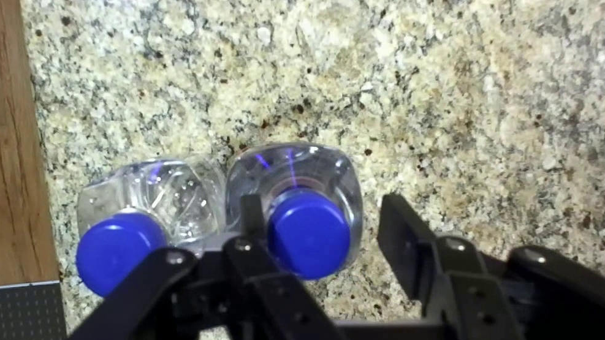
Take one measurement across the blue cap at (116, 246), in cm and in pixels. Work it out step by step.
Physical size ~ 3.3 cm
Edges: (79, 277), (152, 217)
Apparent size = sqrt((152 - 79)**2 + (277 - 217)**2) = 94 px
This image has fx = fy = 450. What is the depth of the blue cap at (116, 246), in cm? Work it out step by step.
Depth = focal length * physical size / apparent size = 450 * 3.3 / 94 = 15.8 cm
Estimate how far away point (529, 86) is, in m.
0.33
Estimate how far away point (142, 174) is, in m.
0.20
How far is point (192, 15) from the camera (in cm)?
32.5
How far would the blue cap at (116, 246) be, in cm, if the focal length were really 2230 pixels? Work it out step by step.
Depth = focal length * physical size / apparent size = 2230 * 3.3 / 94 = 78.3 cm
